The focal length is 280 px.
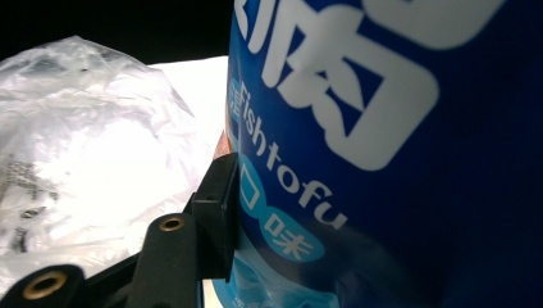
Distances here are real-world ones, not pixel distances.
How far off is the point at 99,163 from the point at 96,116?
7.1 centimetres

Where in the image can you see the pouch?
(398, 146)

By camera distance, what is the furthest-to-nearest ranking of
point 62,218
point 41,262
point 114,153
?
1. point 114,153
2. point 62,218
3. point 41,262

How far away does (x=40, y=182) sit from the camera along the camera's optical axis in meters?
0.316

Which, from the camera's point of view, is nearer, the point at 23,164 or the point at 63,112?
the point at 23,164

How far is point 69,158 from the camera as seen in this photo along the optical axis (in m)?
0.346

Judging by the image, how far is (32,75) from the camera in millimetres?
317

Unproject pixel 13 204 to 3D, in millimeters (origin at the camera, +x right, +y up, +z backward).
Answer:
(-275, -54, -296)

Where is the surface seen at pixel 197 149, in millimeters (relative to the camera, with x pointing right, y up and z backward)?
(-100, 6, -381)

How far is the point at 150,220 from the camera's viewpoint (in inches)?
12.74

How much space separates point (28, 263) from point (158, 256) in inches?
11.50

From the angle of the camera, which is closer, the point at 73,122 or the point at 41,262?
the point at 41,262

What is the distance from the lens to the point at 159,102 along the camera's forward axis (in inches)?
15.67

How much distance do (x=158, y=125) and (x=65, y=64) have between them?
130 millimetres

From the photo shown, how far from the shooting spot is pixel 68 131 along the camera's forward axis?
0.364m

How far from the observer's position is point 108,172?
0.347 meters

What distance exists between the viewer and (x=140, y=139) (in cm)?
37.2

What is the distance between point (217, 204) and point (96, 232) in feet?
0.965
